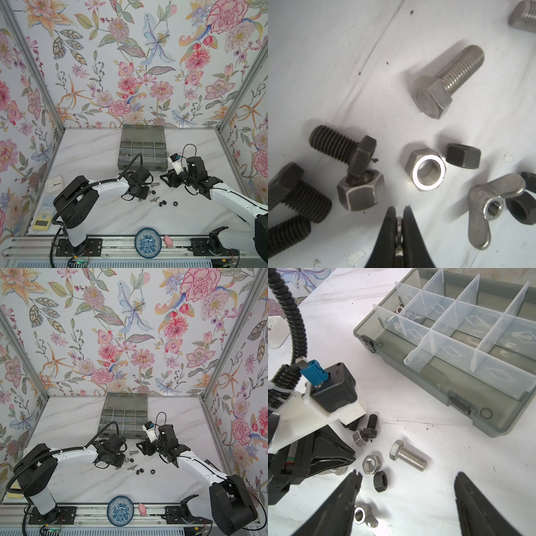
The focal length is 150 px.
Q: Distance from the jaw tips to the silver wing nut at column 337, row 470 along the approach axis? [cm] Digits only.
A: 9.2
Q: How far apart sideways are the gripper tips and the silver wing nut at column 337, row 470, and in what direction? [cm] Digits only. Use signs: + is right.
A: -9.9
